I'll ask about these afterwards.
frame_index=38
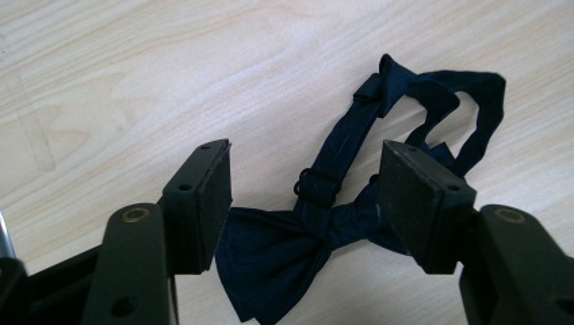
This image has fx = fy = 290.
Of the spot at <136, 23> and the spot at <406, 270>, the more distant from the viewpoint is the spot at <136, 23>.
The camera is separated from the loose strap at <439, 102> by 13 centimeters.
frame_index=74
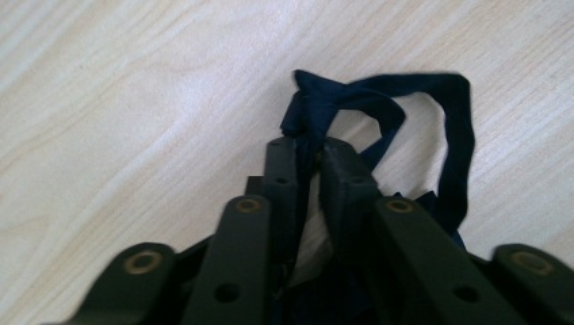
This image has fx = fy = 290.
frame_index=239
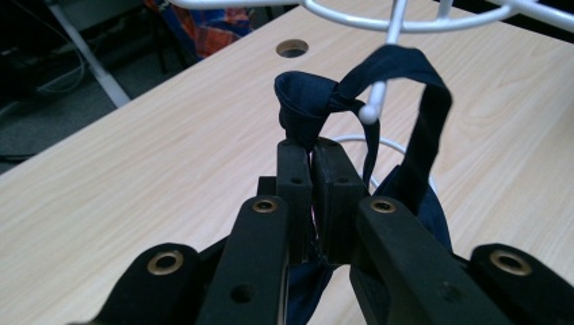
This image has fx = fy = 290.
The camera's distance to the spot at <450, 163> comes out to 31 centimeters.
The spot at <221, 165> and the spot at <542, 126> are 36 centimeters apart.
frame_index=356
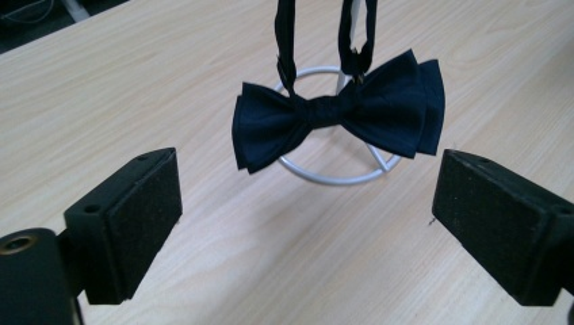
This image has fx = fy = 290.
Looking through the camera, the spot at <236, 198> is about 24 centimeters away.
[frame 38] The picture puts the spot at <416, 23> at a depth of 15 centimeters.
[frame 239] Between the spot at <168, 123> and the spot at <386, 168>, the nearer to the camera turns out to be the spot at <386, 168>.
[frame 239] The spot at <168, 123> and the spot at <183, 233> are 16 centimeters apart.
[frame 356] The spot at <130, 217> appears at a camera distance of 7 centimeters.
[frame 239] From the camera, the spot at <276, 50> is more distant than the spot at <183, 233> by 17 centimeters.
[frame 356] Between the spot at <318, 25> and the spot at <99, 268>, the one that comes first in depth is the spot at <99, 268>.
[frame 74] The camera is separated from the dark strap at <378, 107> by 10 centimeters.
